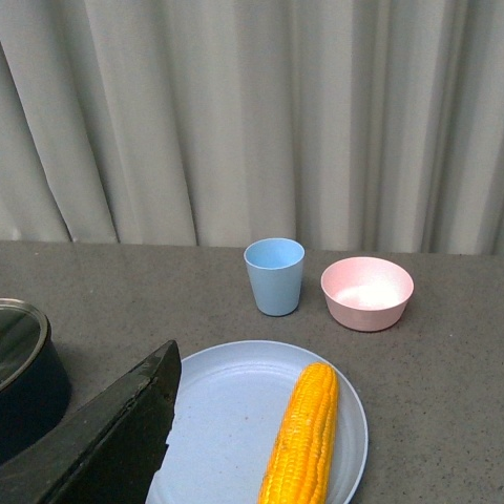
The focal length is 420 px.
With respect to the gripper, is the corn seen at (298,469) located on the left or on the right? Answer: Left!
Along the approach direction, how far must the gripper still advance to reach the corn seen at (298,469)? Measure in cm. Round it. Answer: 12 centimetres forward.
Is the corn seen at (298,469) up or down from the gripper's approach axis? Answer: Down.
